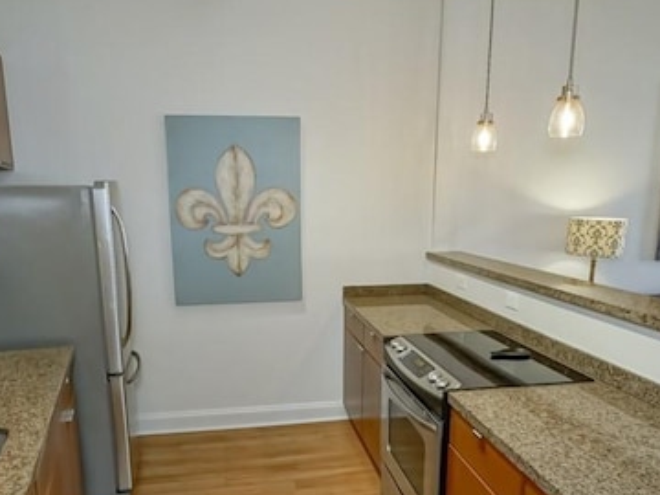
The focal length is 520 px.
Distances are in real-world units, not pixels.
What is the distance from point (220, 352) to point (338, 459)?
103cm

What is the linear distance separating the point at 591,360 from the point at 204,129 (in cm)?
244

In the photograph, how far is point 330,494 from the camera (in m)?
2.68

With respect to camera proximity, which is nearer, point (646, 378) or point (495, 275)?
point (646, 378)

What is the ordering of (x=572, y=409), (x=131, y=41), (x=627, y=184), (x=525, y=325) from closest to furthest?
(x=572, y=409) < (x=525, y=325) < (x=131, y=41) < (x=627, y=184)

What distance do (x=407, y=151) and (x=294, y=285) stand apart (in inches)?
45.7

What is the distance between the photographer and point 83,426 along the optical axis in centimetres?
250

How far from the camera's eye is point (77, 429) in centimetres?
247

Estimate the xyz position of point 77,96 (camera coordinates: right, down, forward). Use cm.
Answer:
(-145, -86, 305)

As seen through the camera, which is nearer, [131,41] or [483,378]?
[483,378]

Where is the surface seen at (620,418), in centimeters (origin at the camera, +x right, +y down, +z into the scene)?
(91, 54, 157)

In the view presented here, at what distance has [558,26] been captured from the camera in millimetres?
3381

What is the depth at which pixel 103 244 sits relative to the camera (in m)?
2.41

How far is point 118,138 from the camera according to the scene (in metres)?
3.12

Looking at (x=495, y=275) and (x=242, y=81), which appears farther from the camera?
(x=242, y=81)

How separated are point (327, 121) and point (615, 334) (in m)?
2.15

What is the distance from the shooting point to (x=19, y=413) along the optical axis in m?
1.68

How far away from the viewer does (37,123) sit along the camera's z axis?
119 inches

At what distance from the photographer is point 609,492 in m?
1.17

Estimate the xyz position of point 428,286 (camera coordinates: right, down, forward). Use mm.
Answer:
(677, 282, 3557)

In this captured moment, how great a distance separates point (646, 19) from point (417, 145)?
1.73m

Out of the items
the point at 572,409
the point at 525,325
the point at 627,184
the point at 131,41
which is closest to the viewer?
the point at 572,409

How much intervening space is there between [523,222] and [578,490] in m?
2.56
